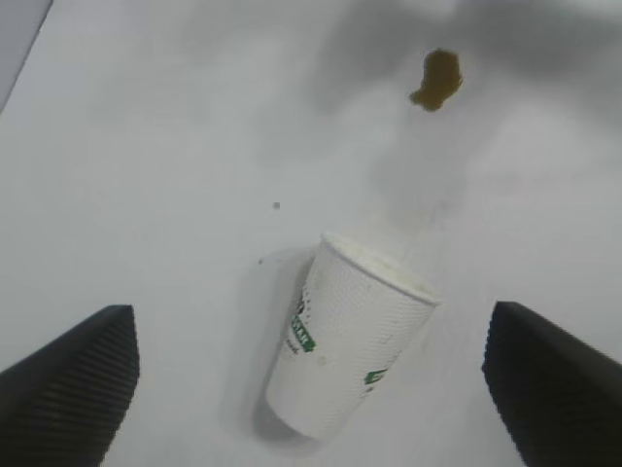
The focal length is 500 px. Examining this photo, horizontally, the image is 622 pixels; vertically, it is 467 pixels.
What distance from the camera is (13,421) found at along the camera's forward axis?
0.243ft

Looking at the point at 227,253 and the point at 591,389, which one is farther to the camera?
the point at 227,253

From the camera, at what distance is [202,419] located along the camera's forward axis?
38.3 cm

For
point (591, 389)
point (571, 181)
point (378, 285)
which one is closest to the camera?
point (591, 389)

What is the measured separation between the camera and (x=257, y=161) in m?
0.375

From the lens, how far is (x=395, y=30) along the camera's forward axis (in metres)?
0.369

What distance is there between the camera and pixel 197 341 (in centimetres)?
38.0

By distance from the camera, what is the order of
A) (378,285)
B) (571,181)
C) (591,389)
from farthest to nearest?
1. (571,181)
2. (378,285)
3. (591,389)

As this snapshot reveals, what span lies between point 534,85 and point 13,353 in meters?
0.437

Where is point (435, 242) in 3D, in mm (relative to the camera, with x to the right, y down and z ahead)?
(86, 17, 365)

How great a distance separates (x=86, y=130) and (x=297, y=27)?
17.8 centimetres

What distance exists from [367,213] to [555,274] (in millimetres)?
138

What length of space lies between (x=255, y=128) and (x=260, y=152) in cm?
1.8

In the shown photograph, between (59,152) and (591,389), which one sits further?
(59,152)

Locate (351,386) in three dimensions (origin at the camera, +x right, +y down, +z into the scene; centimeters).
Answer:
(2.0, 10.0, 30.2)

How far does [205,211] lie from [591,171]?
0.279 metres

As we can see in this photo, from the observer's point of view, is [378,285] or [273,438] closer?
[378,285]

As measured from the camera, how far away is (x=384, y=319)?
0.948ft

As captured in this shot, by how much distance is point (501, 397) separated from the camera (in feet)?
0.384

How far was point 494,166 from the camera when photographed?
1.184 ft

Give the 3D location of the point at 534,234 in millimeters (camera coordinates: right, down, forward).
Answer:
(154, 11, 357)

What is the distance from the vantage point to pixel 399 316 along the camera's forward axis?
0.289 m

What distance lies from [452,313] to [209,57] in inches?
10.37
